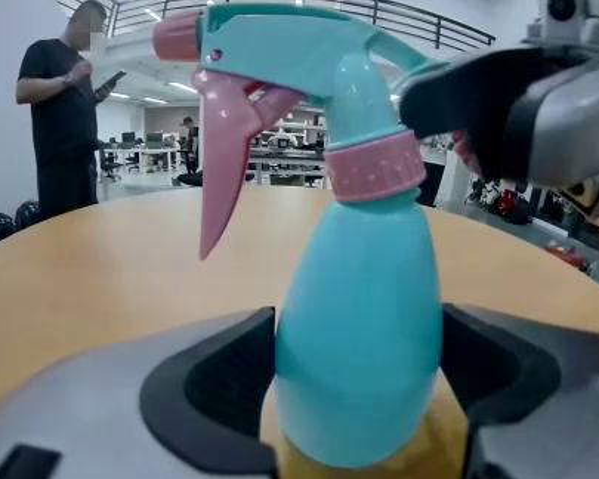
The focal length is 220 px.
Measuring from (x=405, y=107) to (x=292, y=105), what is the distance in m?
0.050

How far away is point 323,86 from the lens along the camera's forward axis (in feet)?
0.211

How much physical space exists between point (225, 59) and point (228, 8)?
0.028 meters

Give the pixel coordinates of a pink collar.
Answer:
[374, 166]

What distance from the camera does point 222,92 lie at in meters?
0.079

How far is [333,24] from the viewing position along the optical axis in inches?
2.29

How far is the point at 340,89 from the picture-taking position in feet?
0.197

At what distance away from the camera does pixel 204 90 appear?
0.080 m

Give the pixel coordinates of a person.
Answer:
(61,119)

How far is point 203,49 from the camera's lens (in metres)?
0.074

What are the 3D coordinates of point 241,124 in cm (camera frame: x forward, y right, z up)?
(8.2, -2.4, 4.4)

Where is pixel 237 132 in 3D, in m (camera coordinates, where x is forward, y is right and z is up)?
(0.083, -0.026, 0.041)

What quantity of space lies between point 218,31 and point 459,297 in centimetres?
29.0

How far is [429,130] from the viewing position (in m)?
0.081

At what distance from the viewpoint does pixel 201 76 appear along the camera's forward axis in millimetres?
79
